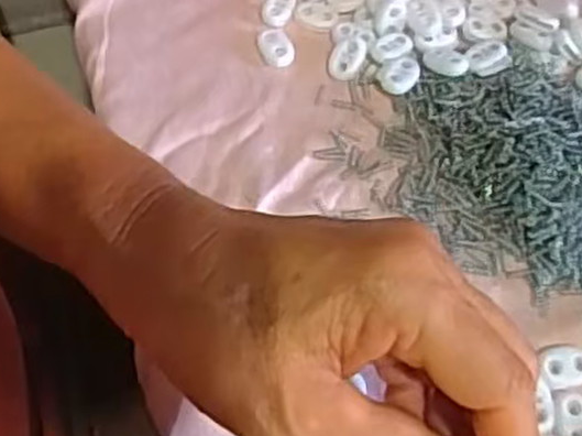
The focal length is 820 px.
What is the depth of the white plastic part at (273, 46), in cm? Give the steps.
Edge pixels: (276, 28), (276, 67)
Actual span ≈ 1.9 cm
Apparent span = 67 - 28 = 39 px
Distance from the camera = focal length · actual span / apparent span = 820 · 1.9 / 39 = 39.9 cm
